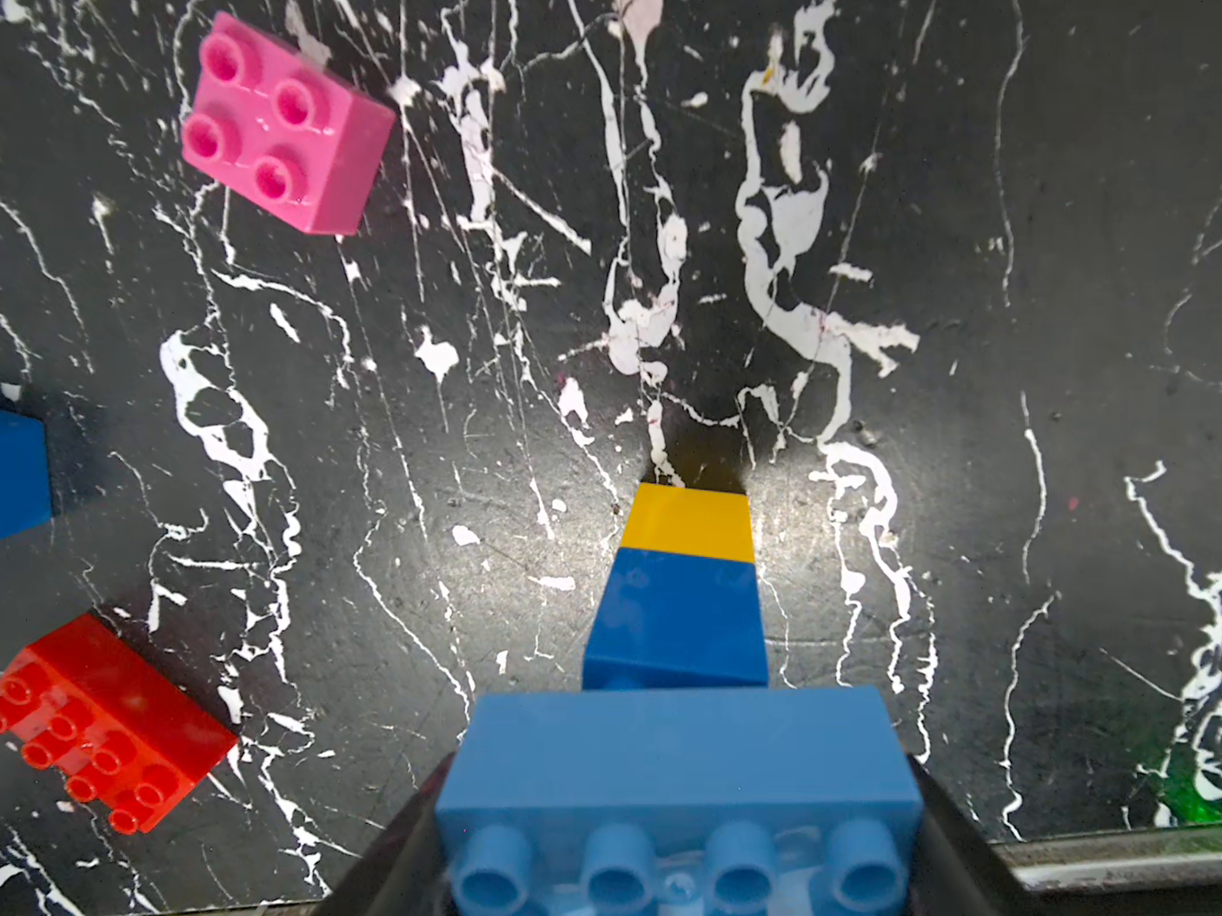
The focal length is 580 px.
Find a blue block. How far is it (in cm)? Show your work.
Pixel: (680, 628)
Endpoints: (596, 618), (760, 615)
Apparent size = √((760 − 596)² + (618 − 615)²) = 164 px
Real size ≈ 3.3 cm
Distance from the camera = focal length × real size ÷ apparent size = 580 × 3.3 ÷ 164 = 11.7 cm
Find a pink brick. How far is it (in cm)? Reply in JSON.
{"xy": [287, 136], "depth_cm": 13.3}
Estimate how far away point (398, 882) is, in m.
0.066
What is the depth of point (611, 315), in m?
0.159
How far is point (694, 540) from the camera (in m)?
0.143
